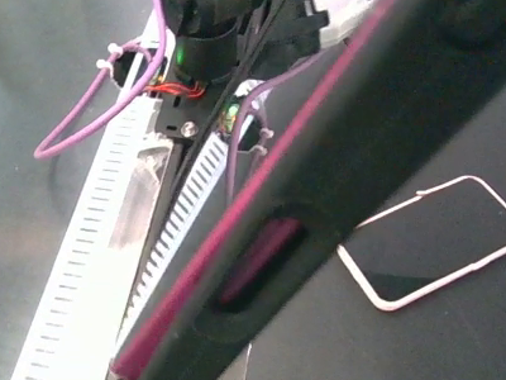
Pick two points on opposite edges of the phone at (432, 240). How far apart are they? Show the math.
Real size ≈ 8.0 cm
Endpoints: (411, 199), (453, 280)
Apparent size = sqrt((453 - 411)^2 + (280 - 199)^2) = 91 px
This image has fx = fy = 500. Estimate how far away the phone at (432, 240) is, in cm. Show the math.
Distance from the camera = focal length * real size / apparent size = 500 * 8.0 / 91 = 44.0 cm
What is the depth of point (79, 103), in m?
0.507
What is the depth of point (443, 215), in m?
0.427
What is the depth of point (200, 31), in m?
0.428
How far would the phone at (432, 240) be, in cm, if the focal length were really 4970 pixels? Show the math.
Distance from the camera = focal length * real size / apparent size = 4970 * 8.0 / 91 = 436.9 cm
